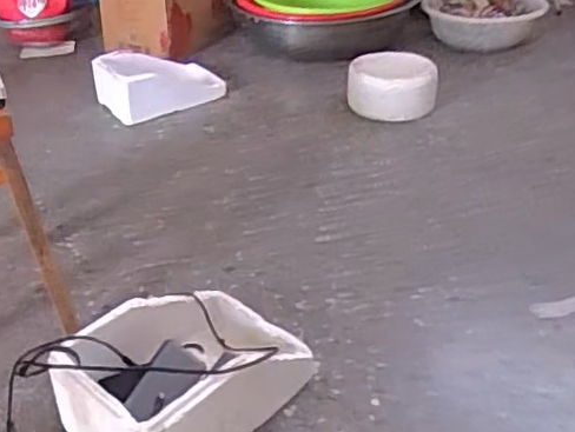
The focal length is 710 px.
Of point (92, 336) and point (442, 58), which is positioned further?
point (442, 58)

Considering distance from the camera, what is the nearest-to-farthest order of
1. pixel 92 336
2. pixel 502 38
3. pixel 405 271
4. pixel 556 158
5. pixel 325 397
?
1. pixel 92 336
2. pixel 325 397
3. pixel 405 271
4. pixel 556 158
5. pixel 502 38

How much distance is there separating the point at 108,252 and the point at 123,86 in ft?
2.326

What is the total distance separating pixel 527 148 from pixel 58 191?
1148mm

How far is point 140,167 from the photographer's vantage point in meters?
1.750

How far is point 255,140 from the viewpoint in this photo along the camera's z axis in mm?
1867

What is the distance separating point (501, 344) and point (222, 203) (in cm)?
63.2

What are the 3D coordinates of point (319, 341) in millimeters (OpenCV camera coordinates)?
(49, 209, 1229)

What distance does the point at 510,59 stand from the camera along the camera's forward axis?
2.422m

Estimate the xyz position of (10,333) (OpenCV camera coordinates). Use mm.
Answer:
(-499, 214, 1236)

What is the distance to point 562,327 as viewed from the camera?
1.282 meters

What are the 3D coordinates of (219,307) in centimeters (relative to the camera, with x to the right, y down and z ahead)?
(-11.7, 15.5, 121.0)

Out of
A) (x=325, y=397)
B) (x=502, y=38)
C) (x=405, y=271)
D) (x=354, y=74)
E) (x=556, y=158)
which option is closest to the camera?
(x=325, y=397)

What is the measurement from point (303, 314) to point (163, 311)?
0.276m

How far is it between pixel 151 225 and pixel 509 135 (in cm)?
95.8

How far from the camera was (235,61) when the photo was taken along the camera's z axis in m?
2.395

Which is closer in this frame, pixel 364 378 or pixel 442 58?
pixel 364 378

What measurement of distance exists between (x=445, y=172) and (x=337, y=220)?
1.104 feet

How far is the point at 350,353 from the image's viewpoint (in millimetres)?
1208

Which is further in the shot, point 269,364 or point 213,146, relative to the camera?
point 213,146

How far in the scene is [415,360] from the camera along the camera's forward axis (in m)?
1.190

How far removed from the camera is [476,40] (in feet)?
8.039

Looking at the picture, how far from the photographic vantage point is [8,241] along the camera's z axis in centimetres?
142.4
